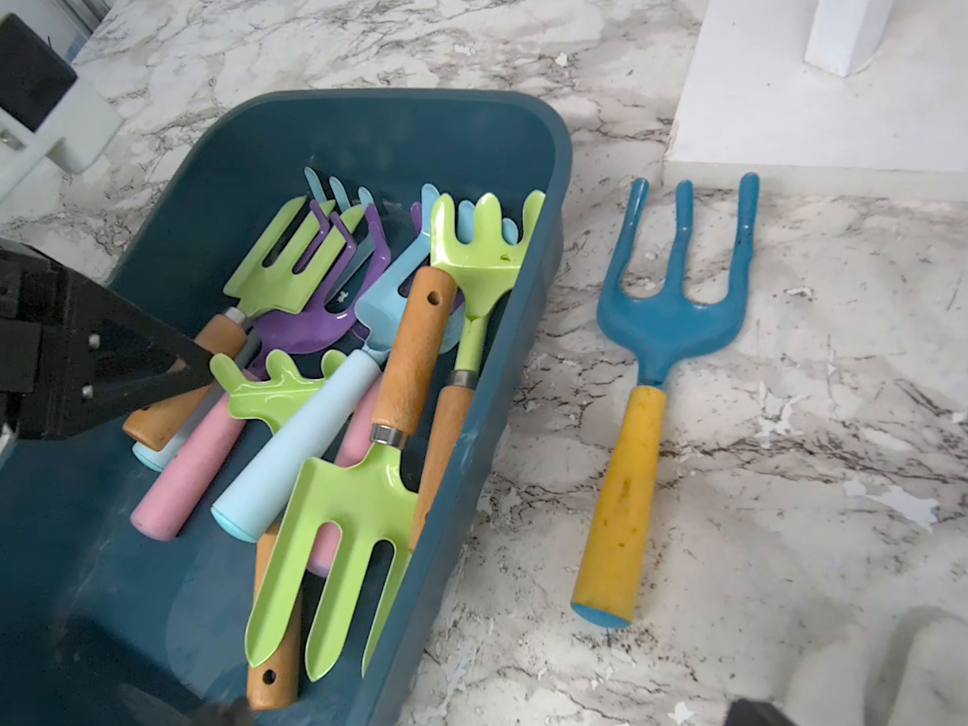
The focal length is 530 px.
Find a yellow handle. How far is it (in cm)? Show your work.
Pixel: (608, 579)
Opposite edges: (598, 624), (650, 386)
Size in the image = sqrt((650 - 598)^2 + (624 - 386)^2) = 244 px
Actual size: about 10.1 cm
Depth = focal length * actual size / size in the image = 530 * 10.1 / 244 = 21.9 cm
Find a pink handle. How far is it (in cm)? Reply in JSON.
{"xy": [180, 487], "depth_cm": 29.0}
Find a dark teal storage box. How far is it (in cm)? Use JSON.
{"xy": [74, 628], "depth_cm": 30.1}
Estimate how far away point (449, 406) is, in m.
0.26
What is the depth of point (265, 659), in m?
0.23
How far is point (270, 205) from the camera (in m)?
0.36
